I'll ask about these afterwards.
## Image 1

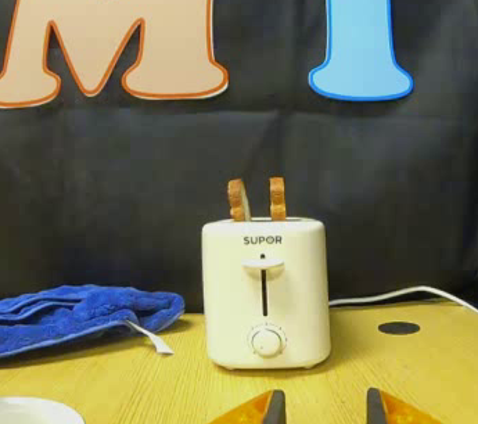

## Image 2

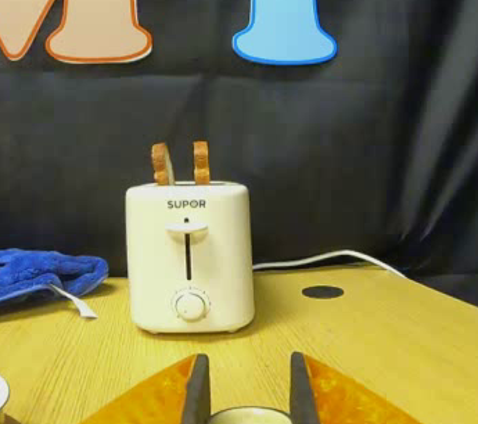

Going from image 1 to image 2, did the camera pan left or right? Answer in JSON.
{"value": "right"}
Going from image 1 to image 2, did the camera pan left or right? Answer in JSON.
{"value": "right"}
